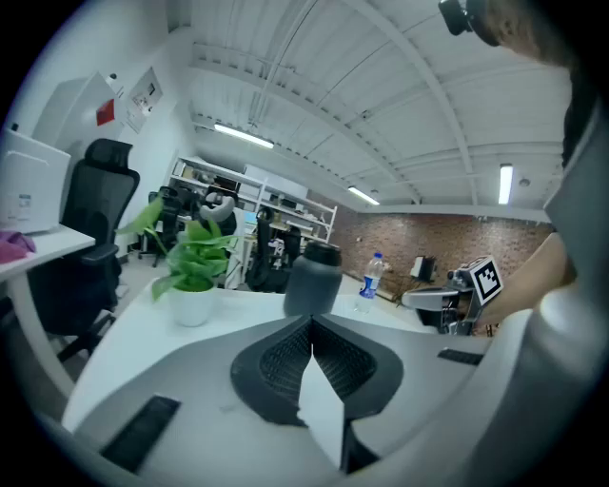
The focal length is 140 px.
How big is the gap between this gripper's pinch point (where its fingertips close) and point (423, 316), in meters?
0.252

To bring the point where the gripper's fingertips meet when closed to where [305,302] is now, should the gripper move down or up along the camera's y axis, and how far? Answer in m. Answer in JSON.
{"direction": "down", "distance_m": 0.089}

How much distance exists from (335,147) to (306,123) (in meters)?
0.831

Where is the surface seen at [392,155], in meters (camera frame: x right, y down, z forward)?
(1.700, -1.717, 2.352)

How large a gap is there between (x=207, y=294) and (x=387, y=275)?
4.719 metres

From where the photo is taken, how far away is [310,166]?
3.526 metres

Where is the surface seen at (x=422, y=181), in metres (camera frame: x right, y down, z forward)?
(2.804, -1.465, 2.759)

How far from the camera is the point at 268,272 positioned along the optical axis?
1.301m

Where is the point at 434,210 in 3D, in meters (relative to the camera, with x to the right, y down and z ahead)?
(3.814, -0.929, 3.413)

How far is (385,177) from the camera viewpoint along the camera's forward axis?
126.12 inches

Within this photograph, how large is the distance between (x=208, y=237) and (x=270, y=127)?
3204 millimetres

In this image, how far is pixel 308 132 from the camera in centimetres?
237.9

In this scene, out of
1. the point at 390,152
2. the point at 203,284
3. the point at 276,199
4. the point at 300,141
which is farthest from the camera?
the point at 276,199

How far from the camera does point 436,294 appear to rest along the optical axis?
0.607ft

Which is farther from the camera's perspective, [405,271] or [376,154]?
[405,271]

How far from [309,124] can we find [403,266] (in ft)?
14.197

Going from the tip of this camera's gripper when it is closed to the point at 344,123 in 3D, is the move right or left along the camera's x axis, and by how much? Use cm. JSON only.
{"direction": "right", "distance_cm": 61.6}

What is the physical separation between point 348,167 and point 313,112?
1929mm

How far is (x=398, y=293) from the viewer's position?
3.663 metres

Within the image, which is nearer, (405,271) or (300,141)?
(300,141)

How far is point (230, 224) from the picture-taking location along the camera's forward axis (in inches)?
47.17

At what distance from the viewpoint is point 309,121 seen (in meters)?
2.065

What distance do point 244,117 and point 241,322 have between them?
331.1 cm

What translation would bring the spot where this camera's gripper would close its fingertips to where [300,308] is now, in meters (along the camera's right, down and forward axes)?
(-0.024, 0.104, 0.208)

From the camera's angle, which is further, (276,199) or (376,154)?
(276,199)

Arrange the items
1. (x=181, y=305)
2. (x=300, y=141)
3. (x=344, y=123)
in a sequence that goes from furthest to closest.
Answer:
(x=300, y=141) > (x=344, y=123) > (x=181, y=305)

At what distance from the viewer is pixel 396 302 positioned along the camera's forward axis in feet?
11.817
